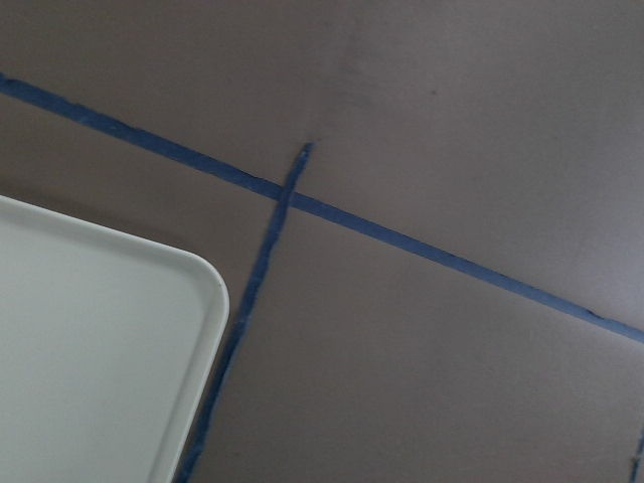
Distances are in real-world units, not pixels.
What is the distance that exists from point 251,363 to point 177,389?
47mm

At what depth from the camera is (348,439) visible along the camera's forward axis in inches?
12.76

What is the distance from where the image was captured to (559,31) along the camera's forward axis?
1.258ft

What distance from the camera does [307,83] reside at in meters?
0.31

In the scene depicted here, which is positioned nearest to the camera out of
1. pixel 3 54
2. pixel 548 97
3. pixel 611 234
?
pixel 3 54

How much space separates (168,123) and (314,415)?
0.21 metres

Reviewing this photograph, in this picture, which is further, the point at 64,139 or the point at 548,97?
the point at 548,97

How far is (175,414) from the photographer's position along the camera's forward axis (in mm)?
277

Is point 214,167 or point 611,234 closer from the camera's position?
point 214,167

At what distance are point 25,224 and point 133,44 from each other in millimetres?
117

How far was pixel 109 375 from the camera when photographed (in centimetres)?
26.5

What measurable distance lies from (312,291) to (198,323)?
7.6 centimetres

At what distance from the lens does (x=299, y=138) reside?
0.31 metres

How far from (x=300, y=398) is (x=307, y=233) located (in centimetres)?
11.0

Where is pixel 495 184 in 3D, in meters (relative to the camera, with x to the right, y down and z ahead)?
(0.134, -0.046, 0.363)

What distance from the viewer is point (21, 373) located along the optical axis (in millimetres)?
250

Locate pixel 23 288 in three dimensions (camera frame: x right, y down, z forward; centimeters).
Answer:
(-16.0, 2.4, 24.9)

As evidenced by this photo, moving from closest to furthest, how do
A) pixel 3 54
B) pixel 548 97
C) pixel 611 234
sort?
pixel 3 54
pixel 548 97
pixel 611 234

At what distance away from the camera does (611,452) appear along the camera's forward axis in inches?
16.43

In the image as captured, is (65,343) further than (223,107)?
No

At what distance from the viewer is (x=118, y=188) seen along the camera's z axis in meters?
0.27

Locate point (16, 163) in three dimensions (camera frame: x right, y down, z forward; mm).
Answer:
(-164, -43, 249)

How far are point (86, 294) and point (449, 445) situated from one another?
276 millimetres
